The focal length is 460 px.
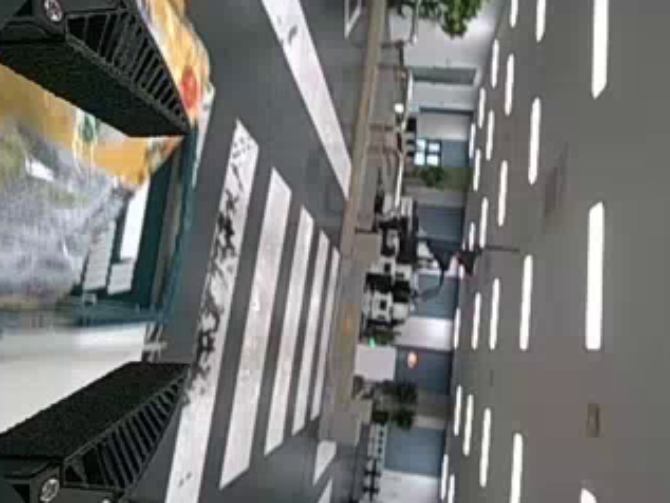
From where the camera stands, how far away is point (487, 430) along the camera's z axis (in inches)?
316.10

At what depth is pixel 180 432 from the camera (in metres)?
2.422

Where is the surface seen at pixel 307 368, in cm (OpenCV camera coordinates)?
(-30.7, 132.8, 520.8)

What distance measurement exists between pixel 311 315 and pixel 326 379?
1724mm

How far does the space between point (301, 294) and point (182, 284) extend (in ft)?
7.912

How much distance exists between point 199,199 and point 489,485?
7166mm

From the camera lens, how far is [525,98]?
7.709 m

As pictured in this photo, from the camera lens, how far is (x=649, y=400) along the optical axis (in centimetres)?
287.4

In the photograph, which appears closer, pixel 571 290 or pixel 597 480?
pixel 597 480

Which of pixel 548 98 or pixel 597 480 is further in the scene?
pixel 548 98

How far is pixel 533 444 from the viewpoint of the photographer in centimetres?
521.4

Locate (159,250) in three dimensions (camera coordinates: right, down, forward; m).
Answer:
(-0.166, -0.001, 0.439)

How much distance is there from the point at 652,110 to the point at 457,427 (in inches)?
398.48

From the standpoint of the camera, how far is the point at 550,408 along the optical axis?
4.799m

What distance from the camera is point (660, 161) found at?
309.5 centimetres

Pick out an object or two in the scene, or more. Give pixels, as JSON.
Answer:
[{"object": "yellow bag", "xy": [3, 98]}]

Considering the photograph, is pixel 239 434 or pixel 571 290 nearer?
pixel 239 434

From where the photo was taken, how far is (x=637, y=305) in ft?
10.411
